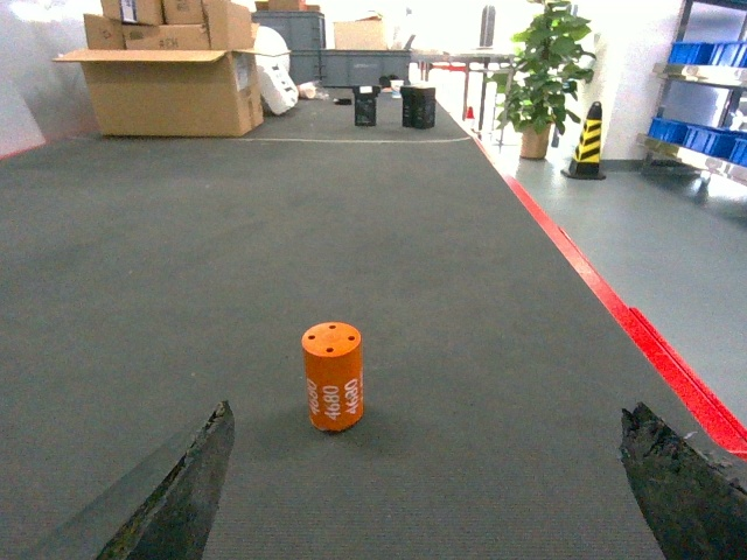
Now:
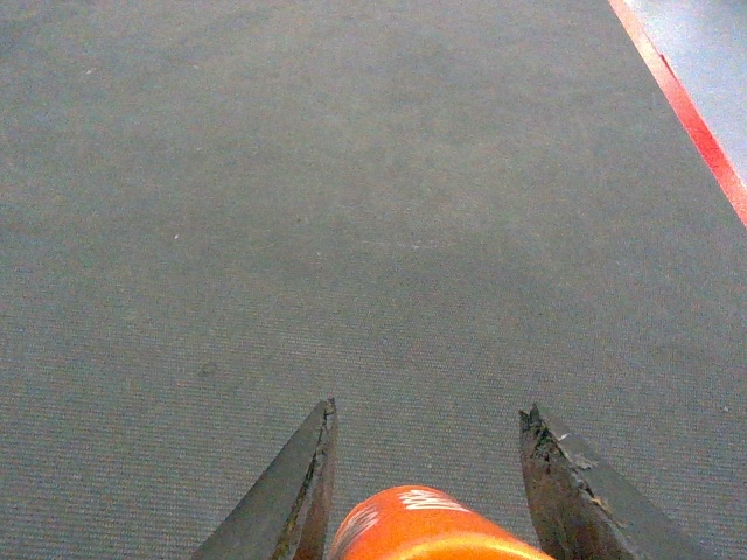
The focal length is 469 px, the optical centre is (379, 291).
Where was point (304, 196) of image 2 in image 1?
[290, 340]
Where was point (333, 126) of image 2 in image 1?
[312, 293]
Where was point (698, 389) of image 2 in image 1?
[595, 444]
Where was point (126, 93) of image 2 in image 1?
[156, 284]
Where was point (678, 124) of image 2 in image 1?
[574, 271]
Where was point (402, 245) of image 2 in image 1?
[365, 367]
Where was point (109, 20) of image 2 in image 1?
[144, 238]
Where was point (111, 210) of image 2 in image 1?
[144, 361]
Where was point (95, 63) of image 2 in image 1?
[133, 266]
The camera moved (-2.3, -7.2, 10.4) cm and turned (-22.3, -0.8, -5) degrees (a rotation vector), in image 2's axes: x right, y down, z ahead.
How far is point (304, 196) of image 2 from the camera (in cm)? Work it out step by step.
In image 1: (290, 340)
Lens distortion: small
Corrected for the turn = (290, 340) rotated by (22.3, 0.8, 5) degrees = (298, 146)
Parallax in y = 146 − 196 = -50 px
Pixels from centre = 146 − 291 = -145 px
Depth = (focal length × move down − pixels from centre × move ahead) / parallax = (469 × (-7.2) − (-145) × 10.4) / (-50) = (-3376.8 − (-1508)) / (-50) = -1868.8 / (-50) = 37.4 cm
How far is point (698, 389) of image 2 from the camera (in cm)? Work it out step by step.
In image 1: (595, 444)
Lens distortion: small
Corrected for the turn = (595, 444) rotated by (22.3, 0.8, 5) degrees = (585, 274)
Parallax in y = 274 − 389 = -115 px
Pixels from centre = 274 − 291 = -17 px
Depth = (focal length × move down − pixels from centre × move ahead) / parallax = (469 × (-7.2) − (-17) × 10.4) / (-115) = (-3376.8 − (-176.8)) / (-115) = -3200 / (-115) = 27.8 cm
